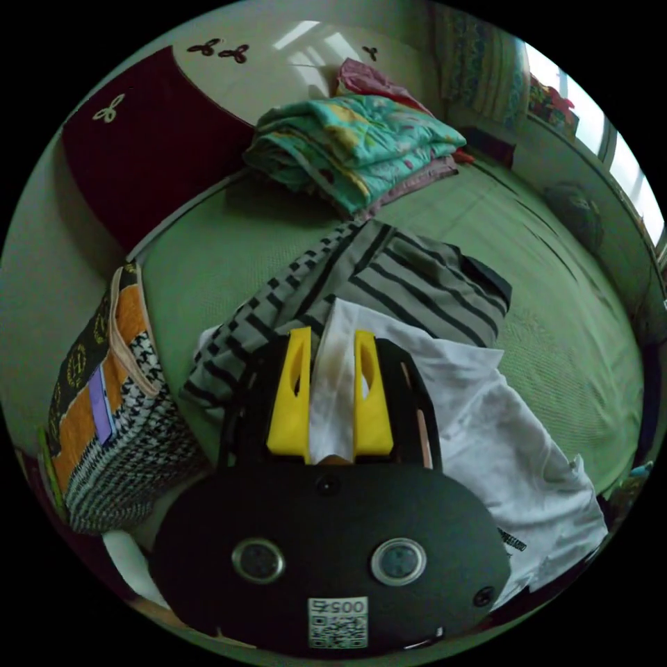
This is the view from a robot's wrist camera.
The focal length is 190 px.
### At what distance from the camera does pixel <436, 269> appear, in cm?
20.9 centimetres.

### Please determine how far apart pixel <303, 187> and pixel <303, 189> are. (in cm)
0.5 centimetres.

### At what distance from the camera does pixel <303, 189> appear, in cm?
31.2 centimetres.

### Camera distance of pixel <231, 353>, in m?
0.184 metres.

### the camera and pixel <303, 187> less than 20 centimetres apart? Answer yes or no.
No.

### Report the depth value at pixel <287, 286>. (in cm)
22.1 centimetres.

